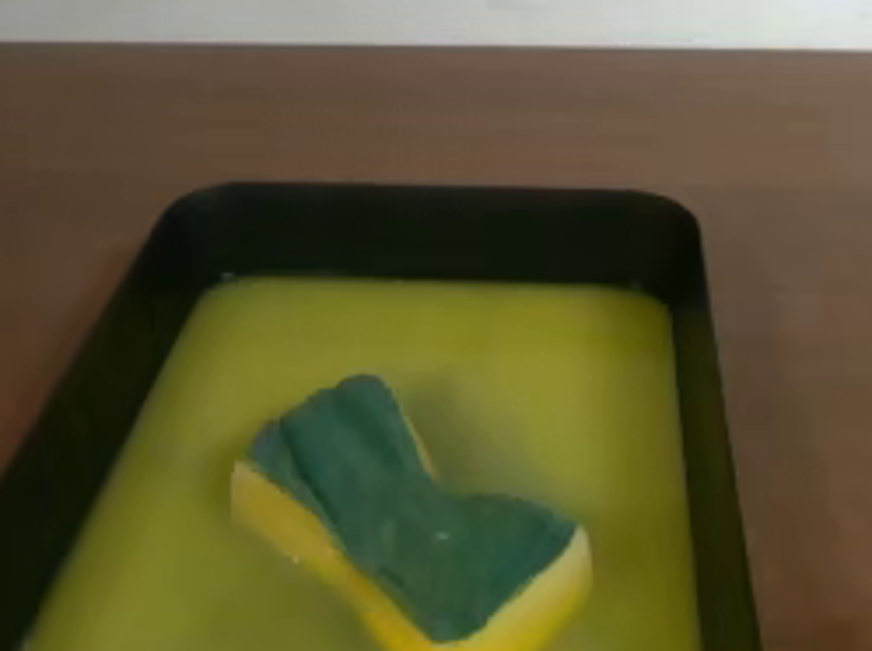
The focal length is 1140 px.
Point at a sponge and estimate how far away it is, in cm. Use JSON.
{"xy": [453, 565], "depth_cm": 27.7}
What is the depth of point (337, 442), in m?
0.31
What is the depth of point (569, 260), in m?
0.42
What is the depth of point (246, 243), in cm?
42.4
